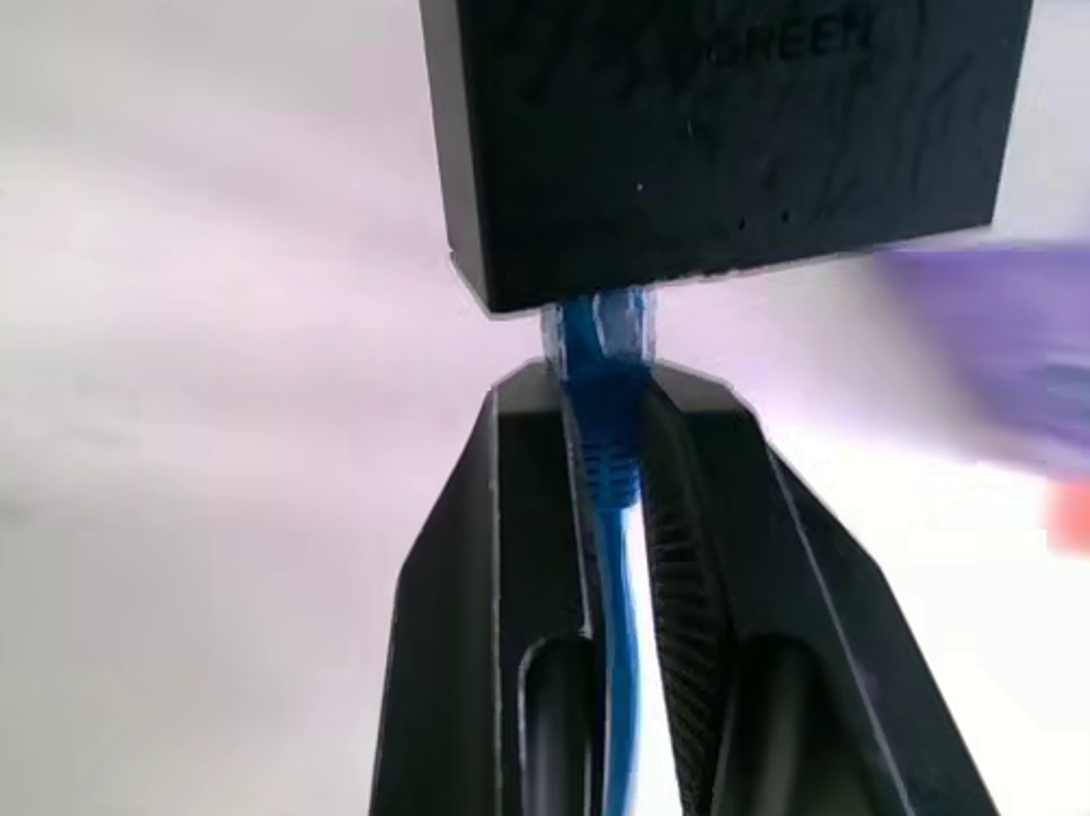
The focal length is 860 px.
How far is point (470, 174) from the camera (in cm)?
7.1
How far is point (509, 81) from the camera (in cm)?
6.7
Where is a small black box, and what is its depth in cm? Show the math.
Pixel: (719, 53)
Edges: (431, 73), (1017, 73)
Size in the image = 1017 - 431 = 586 px
Physical size: about 5.1 cm
Depth = focal length * physical size / size in the image = 860 * 5.1 / 586 = 7.5 cm
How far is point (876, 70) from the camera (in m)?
0.073
